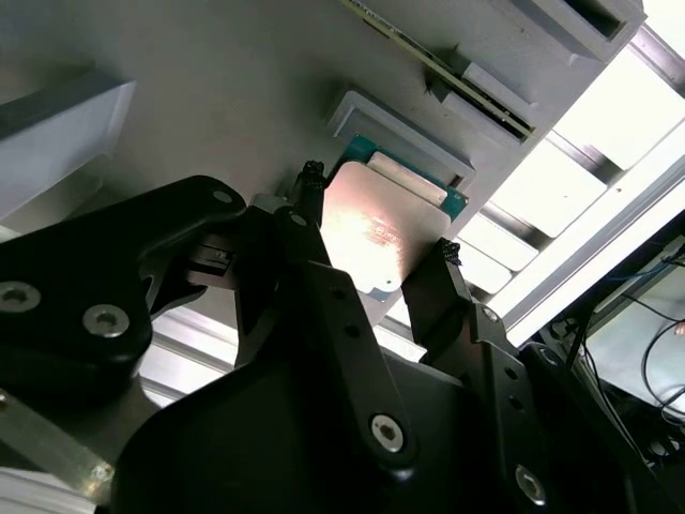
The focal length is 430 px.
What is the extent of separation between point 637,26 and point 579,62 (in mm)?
27

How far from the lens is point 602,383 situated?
1342 mm

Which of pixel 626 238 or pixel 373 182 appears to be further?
pixel 626 238

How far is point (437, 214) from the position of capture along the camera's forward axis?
139mm

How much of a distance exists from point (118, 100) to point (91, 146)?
2.0cm

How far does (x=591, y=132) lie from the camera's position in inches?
6.64

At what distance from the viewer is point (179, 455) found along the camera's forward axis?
2.15 inches

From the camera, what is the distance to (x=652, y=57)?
154mm

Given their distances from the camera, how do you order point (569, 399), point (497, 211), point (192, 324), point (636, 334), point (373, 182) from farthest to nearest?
point (636, 334)
point (192, 324)
point (497, 211)
point (373, 182)
point (569, 399)

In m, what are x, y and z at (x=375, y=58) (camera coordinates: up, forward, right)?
(0.069, 0.149, 0.012)

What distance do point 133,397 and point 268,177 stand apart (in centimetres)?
12.2

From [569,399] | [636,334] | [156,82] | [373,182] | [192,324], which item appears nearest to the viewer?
[569,399]

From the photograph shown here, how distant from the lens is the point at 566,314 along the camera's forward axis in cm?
124.1

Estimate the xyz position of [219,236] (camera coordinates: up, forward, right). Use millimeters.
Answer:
(5, 102, -29)

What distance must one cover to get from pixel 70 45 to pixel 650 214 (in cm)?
24.4

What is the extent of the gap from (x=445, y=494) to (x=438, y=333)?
6.8 cm

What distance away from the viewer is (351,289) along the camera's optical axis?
90 mm

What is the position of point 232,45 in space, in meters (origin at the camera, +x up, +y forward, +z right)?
(0.073, 0.148, -0.038)

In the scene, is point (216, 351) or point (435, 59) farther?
point (216, 351)

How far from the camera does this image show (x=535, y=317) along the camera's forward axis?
0.222 meters

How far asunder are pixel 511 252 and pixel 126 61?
0.179m

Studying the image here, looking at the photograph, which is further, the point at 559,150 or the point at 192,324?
the point at 192,324

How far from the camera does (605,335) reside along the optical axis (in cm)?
117.9
